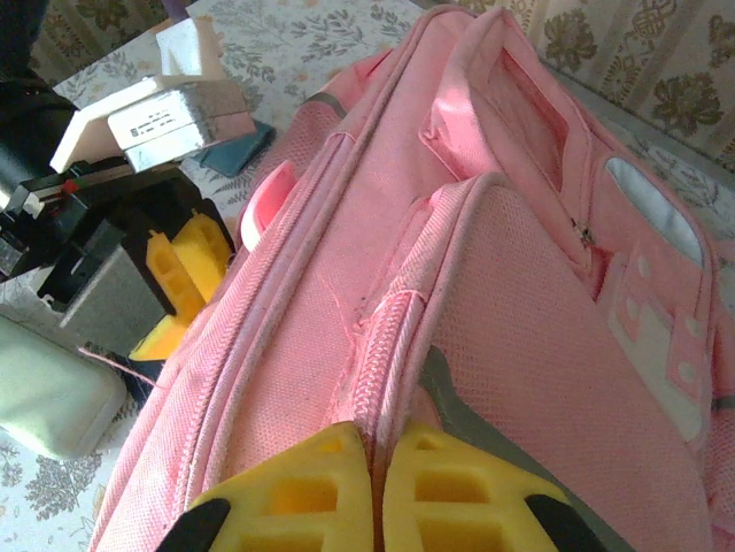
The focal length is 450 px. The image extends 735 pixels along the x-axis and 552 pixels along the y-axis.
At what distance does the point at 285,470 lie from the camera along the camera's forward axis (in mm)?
72

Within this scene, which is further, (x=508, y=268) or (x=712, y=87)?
(x=712, y=87)

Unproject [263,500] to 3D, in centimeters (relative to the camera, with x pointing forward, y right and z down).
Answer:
(6.4, -1.5, 3.2)

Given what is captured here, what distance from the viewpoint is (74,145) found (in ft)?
0.586

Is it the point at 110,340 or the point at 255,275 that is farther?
the point at 110,340

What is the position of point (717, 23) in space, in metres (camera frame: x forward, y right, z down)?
(0.386, 0.300, -0.218)

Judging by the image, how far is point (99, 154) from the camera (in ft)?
0.637

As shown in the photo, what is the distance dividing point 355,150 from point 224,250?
0.361 ft

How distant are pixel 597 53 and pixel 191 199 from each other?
0.469 m

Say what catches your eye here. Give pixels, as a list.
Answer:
- pale patches (655, 334)

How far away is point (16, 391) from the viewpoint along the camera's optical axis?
35.0 cm

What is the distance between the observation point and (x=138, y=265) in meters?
0.184

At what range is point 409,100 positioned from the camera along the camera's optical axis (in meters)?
0.191

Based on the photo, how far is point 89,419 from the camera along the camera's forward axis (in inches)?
13.69

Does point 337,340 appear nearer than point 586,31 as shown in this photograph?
Yes

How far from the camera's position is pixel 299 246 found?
0.452 ft

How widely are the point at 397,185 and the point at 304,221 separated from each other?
38mm

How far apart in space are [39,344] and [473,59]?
397 millimetres
